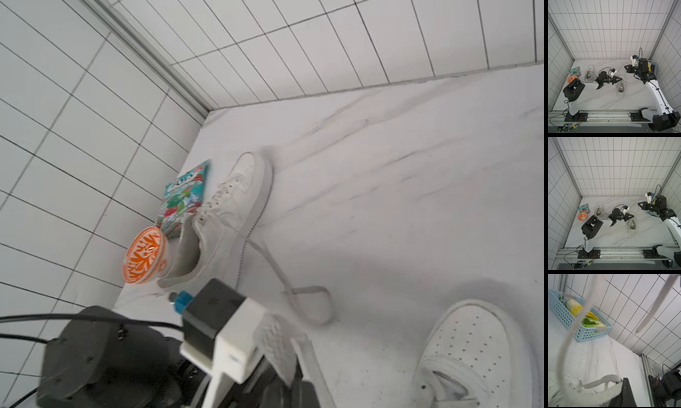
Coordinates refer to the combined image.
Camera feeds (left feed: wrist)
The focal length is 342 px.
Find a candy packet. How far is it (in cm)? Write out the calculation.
Pixel: (186, 196)
Endpoints: (172, 238), (191, 170)
Apparent size = √((191 − 172)² + (238 − 170)²) = 71 px
Real size ≈ 15.7 cm
Depth = focal length × real size ÷ apparent size = 342 × 15.7 ÷ 71 = 75.6 cm
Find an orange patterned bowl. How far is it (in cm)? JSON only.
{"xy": [145, 254], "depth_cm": 69.2}
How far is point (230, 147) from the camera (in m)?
0.771
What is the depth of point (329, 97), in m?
0.652
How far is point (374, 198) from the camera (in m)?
0.495
